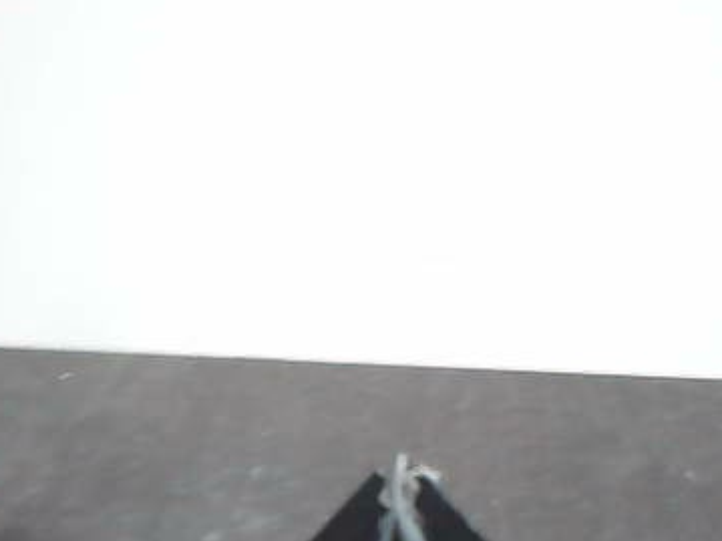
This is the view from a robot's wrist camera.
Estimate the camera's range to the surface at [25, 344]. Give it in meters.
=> 0.906
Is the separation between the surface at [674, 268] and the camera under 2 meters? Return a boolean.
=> True
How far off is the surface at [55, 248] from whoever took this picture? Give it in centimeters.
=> 86.3
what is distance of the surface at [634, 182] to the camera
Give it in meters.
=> 0.785
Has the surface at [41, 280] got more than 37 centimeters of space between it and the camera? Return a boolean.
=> True
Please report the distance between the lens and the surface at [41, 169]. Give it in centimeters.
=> 83.3
